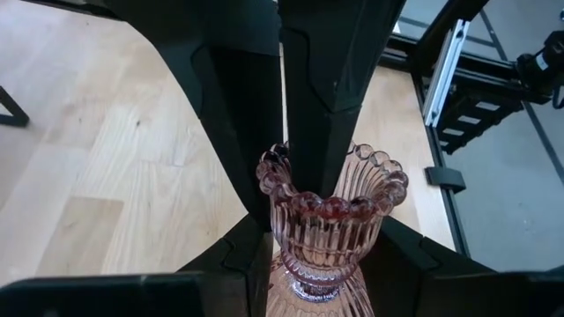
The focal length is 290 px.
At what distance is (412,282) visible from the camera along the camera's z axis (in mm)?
62

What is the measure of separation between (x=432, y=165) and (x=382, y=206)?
1.075 ft

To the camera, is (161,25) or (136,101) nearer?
(161,25)

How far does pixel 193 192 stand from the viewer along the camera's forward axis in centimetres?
27.2

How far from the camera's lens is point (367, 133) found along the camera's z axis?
35.4cm

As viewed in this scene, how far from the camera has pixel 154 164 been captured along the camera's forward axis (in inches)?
10.79

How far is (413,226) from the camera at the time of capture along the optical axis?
0.32 m

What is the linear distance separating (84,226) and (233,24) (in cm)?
25.1

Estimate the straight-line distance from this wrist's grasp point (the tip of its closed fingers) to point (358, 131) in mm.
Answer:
262

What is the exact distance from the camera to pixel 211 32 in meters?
0.06

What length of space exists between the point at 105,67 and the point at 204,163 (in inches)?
6.10

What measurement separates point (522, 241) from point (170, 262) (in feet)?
4.96

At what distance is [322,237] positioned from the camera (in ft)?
0.23

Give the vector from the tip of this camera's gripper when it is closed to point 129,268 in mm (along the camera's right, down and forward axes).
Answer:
(-139, 69, 125)

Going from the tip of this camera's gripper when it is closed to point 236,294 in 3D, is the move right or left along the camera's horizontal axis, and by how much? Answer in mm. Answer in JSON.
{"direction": "left", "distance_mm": 19}

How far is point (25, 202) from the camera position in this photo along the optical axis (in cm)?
23.5

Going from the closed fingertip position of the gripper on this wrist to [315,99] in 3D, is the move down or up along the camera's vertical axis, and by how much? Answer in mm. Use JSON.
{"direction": "up", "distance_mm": 33}

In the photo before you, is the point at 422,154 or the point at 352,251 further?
the point at 422,154

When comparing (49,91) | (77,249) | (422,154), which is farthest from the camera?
(422,154)

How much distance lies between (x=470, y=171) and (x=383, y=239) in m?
1.48

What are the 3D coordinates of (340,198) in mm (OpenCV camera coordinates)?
(14, 9, 69)

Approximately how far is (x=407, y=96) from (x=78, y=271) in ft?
1.37

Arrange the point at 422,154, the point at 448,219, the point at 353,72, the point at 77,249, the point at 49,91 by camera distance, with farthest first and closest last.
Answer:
the point at 422,154 → the point at 448,219 → the point at 49,91 → the point at 77,249 → the point at 353,72

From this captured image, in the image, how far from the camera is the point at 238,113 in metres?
0.07

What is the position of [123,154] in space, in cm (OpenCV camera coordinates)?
(-15.3, -0.7, 27.0)

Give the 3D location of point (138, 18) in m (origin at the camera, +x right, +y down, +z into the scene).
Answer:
(-0.031, -0.031, 0.060)

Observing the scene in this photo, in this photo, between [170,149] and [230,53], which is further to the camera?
[170,149]
